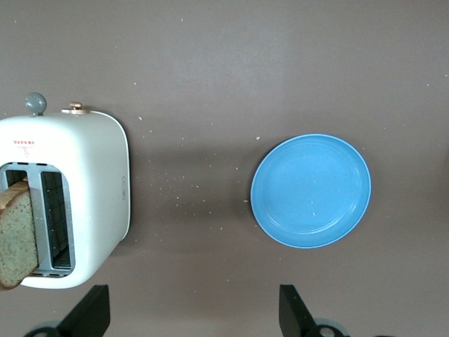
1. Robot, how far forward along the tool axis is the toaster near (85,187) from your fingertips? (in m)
Approximately 0.183 m.
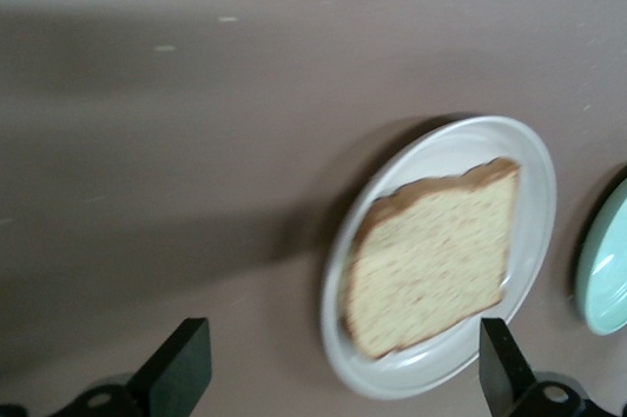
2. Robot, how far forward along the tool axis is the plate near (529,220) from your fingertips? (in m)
Approximately 0.191 m.
